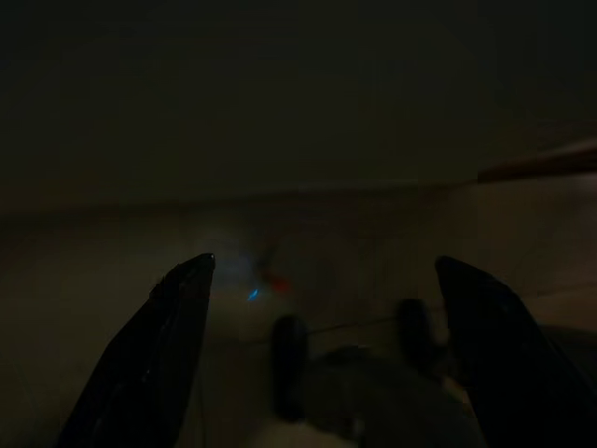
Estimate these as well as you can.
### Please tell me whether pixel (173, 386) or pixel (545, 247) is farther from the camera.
pixel (545, 247)

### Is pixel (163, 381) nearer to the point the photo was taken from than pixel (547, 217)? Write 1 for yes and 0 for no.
1

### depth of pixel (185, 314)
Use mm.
86

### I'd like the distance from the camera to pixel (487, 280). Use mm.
94

